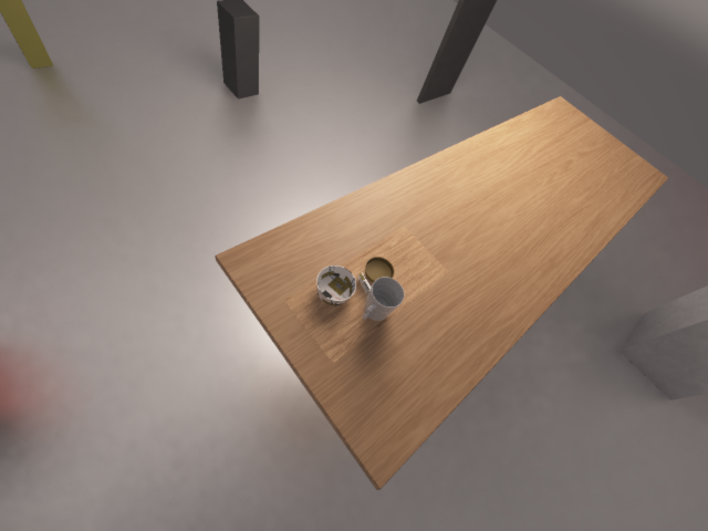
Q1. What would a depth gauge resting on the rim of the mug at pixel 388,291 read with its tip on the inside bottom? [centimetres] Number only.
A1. 9.6

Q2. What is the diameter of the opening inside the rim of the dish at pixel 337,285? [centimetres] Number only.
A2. 10.1

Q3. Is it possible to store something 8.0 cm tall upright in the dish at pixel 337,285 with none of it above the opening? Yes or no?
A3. no

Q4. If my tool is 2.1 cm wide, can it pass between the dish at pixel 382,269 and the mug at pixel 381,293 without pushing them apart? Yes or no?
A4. yes

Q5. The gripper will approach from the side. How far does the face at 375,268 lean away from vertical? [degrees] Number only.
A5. 89

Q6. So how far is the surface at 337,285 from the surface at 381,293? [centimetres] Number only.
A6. 11.8

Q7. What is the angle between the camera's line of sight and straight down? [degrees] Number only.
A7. 34

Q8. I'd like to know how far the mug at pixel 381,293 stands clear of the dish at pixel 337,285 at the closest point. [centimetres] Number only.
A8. 3.4

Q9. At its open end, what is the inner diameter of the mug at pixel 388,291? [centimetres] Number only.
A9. 8.1

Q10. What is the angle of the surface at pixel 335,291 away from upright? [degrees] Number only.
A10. 90

